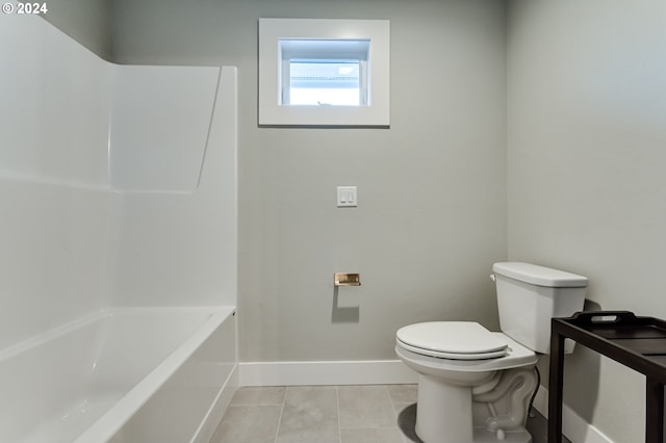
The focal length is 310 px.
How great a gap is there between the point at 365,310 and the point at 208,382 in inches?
35.6

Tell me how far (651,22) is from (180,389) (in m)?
2.03

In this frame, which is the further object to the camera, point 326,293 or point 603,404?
point 326,293

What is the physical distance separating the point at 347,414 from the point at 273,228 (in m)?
1.06

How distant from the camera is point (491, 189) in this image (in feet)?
6.11

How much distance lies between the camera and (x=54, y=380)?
132 centimetres

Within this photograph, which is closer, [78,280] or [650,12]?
[650,12]

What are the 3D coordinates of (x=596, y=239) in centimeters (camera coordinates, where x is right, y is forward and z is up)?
(105, 123, -7)

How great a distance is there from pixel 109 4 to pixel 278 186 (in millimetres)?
1431

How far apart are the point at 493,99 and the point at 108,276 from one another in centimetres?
247

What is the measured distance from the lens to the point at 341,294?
1845mm

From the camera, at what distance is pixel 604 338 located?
883mm

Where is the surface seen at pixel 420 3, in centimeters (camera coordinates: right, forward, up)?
(52, 184, 130)

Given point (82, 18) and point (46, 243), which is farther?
point (82, 18)

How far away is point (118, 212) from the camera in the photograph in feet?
5.83

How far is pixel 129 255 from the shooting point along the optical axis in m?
1.77

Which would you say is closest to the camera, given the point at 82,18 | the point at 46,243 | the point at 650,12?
the point at 650,12

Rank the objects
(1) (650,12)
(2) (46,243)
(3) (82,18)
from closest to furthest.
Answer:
1. (1) (650,12)
2. (2) (46,243)
3. (3) (82,18)

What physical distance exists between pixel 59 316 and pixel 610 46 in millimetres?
2563

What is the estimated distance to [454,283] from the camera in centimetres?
185

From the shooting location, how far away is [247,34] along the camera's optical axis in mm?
1825

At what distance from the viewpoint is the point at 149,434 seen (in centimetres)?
88

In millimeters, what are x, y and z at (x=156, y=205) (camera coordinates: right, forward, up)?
(-1024, 1797, 94)
